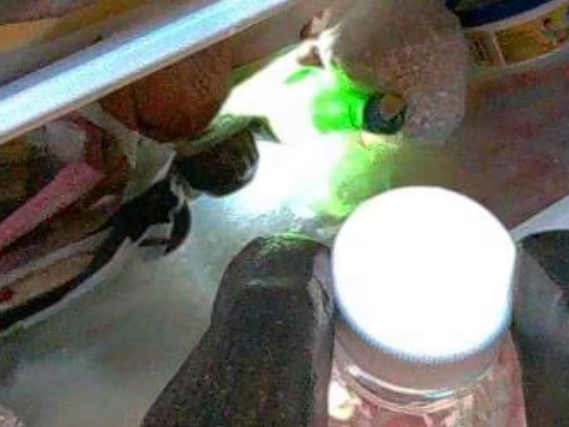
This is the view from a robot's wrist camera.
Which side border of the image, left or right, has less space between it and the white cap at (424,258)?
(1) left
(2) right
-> 2
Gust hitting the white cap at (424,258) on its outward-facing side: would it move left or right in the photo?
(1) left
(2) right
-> 1
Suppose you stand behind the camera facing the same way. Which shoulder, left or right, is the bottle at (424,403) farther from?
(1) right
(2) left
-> 2
